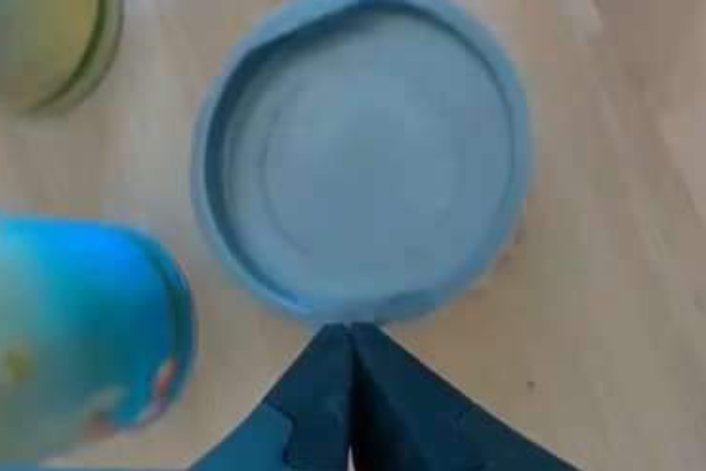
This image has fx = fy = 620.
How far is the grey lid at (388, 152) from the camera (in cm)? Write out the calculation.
Physical size ≈ 6.3 cm
Edge pixels: (193, 152), (527, 152)
Size in the image = 527 - 193 = 334 px
Depth = focal length × physical size / size in the image = 620 × 6.3 / 334 = 11.7 cm
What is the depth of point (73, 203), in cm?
21.0
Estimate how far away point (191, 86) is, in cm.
19.5
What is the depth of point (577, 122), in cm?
29.0
